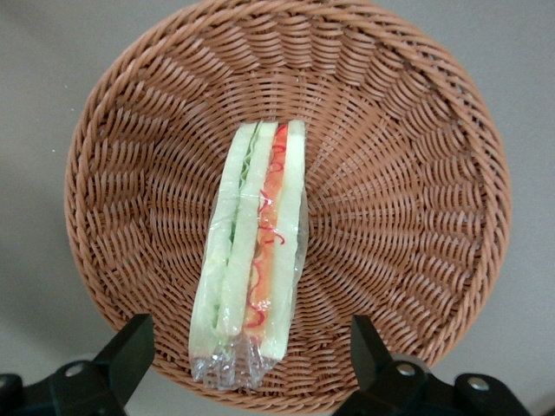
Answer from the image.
Which sideways direction, as seen in the image, moves the gripper toward the basket near (x=417, y=139)?
Options: left | right
=> right
Is the miss distance between the gripper's straight path and the sandwich at most 1 centimetre?
Options: No | Yes
=> No
Hey, if I want the gripper to keep clear of the basket near (x=417, y=139), should it head down or up in the picture?
Options: up | down
=> down
